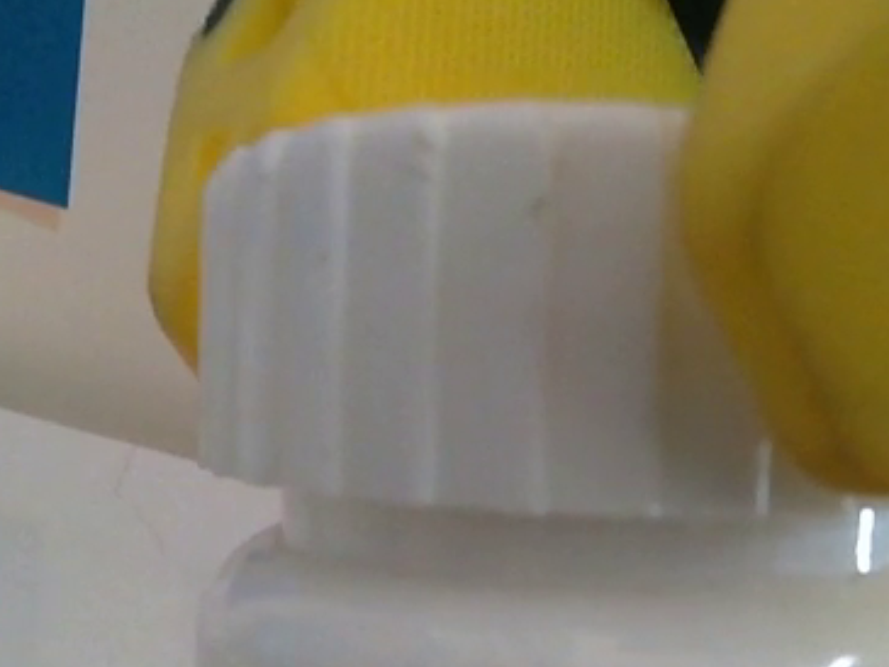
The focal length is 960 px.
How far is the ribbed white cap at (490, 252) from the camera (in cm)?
4.0
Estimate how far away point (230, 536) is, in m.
0.57
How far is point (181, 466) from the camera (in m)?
0.63
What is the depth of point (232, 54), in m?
0.08
